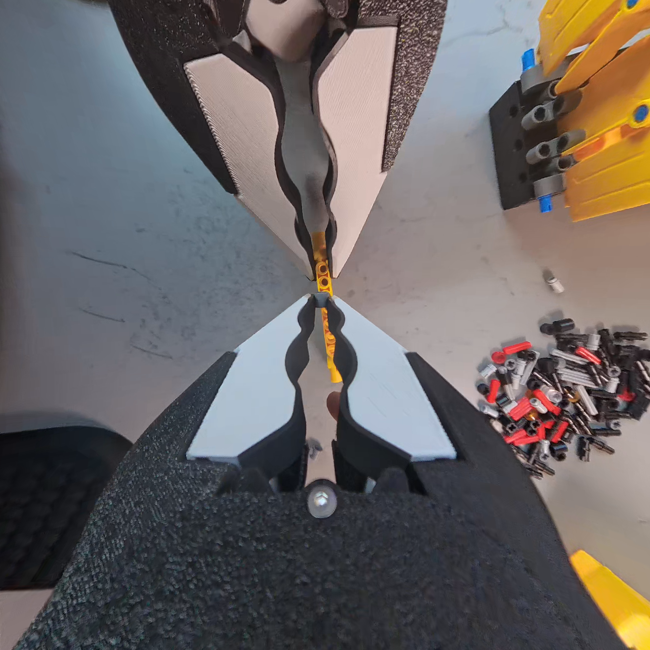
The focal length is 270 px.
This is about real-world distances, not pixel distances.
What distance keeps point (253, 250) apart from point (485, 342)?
0.17 meters

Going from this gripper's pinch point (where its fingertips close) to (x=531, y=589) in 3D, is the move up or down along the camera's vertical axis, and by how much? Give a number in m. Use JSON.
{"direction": "down", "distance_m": 0.055}

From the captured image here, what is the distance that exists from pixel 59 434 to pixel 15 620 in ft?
0.68

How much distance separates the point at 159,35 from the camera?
0.254 feet

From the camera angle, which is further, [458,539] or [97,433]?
[97,433]

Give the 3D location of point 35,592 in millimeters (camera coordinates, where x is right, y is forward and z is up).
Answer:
(-251, 236, -232)

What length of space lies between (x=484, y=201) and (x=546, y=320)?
0.282 feet

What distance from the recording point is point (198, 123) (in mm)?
94

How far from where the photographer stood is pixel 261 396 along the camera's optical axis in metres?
0.08

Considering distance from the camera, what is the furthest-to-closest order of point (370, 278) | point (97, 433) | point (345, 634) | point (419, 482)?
point (97, 433) → point (370, 278) → point (419, 482) → point (345, 634)

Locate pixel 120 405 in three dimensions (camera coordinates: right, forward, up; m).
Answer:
(-0.151, 0.202, -0.059)

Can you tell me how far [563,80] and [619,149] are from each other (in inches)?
1.69

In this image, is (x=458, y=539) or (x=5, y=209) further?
(x=5, y=209)

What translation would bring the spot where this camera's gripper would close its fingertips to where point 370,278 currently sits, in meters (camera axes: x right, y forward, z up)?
(0.030, 0.024, 0.016)

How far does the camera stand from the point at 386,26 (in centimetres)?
7.9

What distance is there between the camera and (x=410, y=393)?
0.260 ft

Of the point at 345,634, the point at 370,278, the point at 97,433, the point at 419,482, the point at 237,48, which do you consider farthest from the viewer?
the point at 97,433

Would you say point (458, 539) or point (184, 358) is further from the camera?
point (184, 358)

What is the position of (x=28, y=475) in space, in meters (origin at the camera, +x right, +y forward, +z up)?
(-0.209, 0.192, -0.106)

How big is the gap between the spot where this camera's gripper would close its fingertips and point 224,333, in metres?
0.08

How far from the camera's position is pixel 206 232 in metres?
0.18

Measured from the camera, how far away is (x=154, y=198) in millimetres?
174

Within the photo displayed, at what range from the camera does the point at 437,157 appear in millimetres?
163

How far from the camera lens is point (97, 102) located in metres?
0.17

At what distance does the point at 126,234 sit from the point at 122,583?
197 millimetres

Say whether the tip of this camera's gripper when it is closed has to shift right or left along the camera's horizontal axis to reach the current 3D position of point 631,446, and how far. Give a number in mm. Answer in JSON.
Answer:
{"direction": "right", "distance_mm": 210}

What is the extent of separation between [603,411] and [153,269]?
1.026ft
